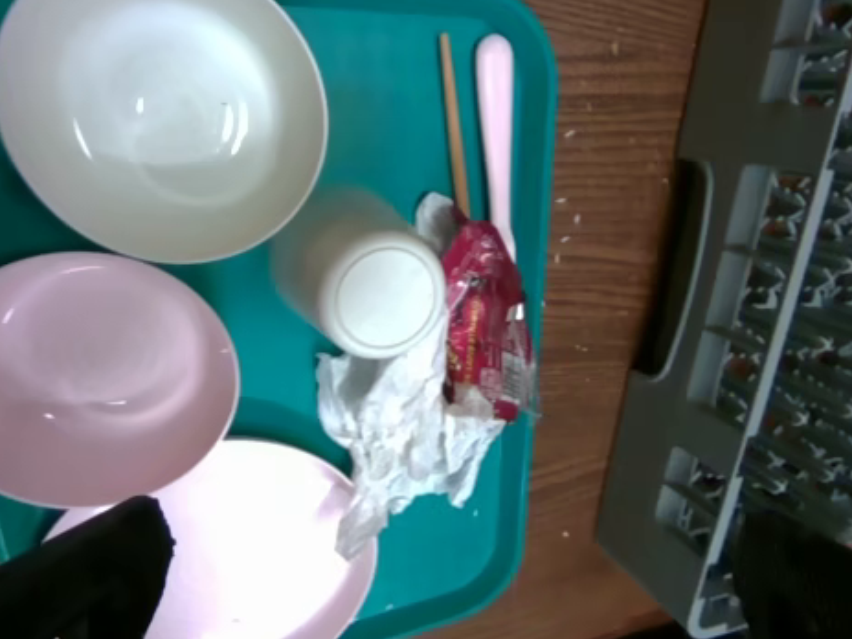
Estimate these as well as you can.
Is the small white bowl at (160,92) positioned less than 300 mm from the arm's fingertips? Reply YES or NO. YES
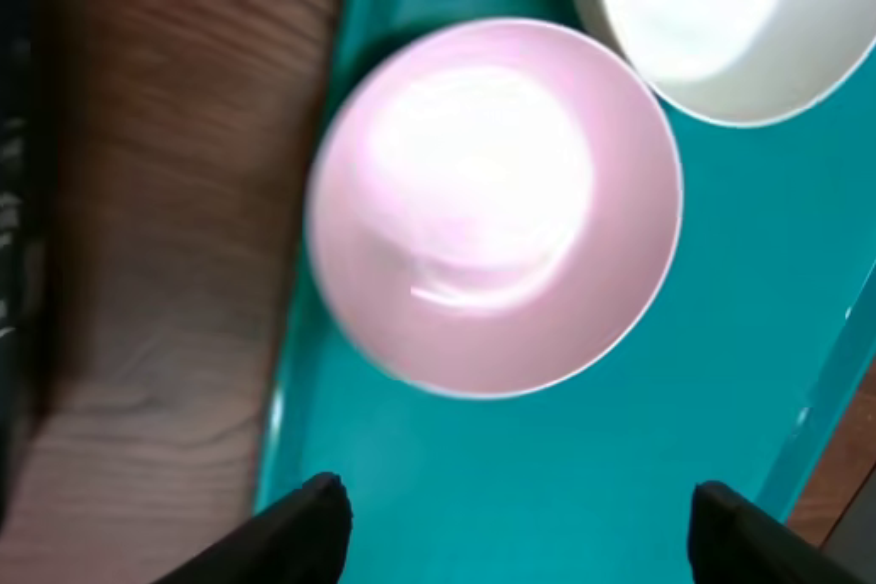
Is the pale pink bowl at (494,187) positioned less than 80 mm from the arm's fingertips? Reply YES or NO. NO
